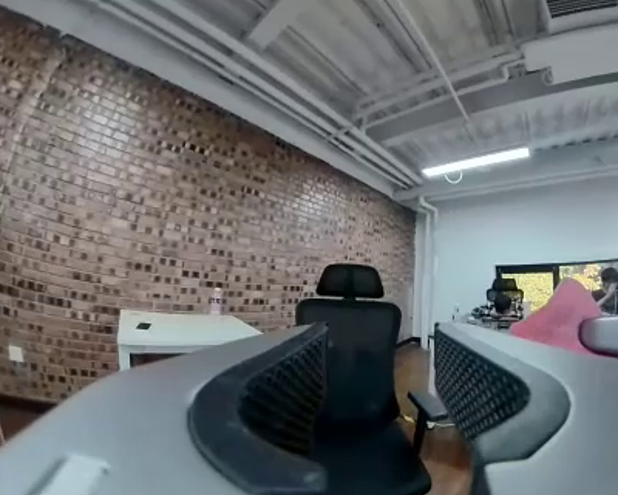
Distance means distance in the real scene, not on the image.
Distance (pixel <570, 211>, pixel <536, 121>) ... 145 cm
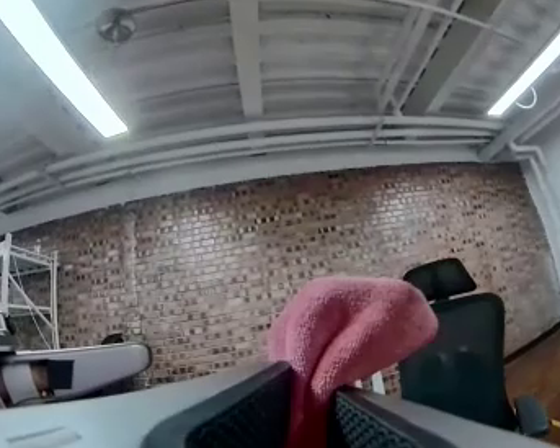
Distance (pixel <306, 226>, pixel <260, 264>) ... 51 cm
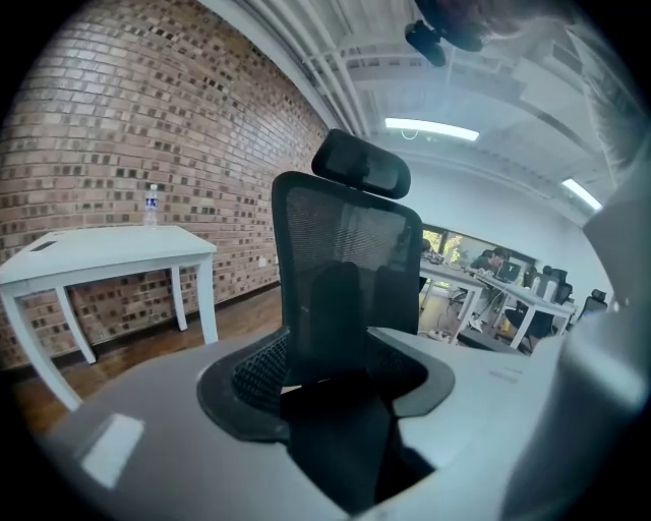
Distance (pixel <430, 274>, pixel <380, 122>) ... 258 cm
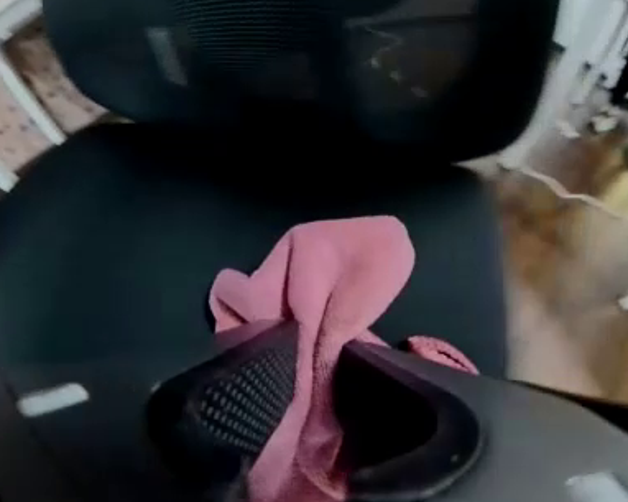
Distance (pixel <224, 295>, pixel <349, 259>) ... 7 cm
